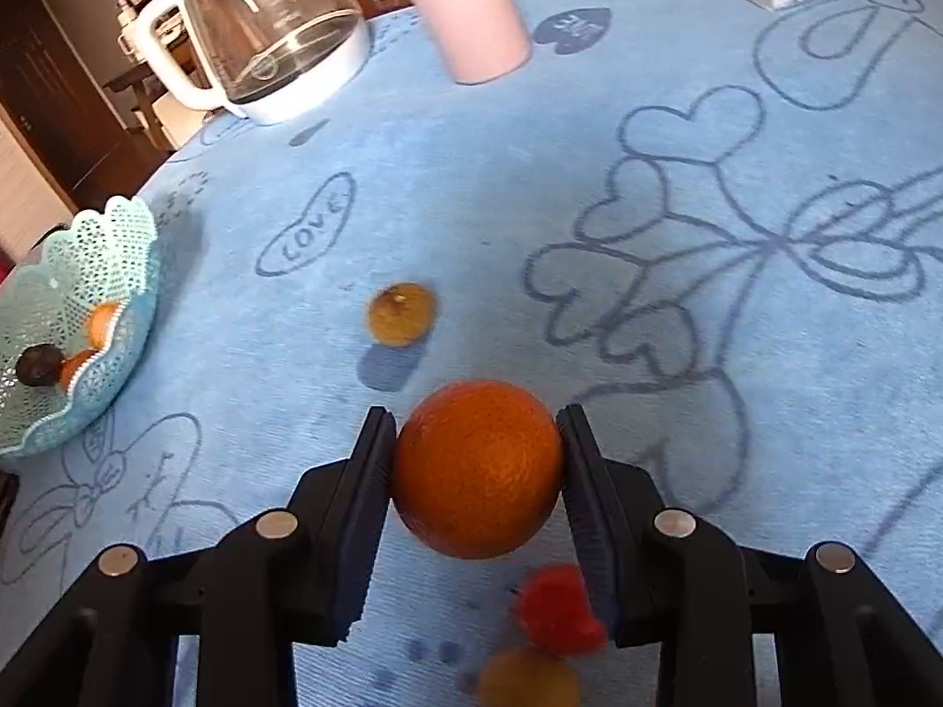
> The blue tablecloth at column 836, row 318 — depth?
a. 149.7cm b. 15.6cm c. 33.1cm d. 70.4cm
b
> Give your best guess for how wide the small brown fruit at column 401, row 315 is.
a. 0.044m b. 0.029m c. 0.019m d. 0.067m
b
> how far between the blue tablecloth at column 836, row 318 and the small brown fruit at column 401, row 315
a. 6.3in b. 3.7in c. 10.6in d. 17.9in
a
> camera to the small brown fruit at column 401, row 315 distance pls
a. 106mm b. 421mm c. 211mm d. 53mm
c
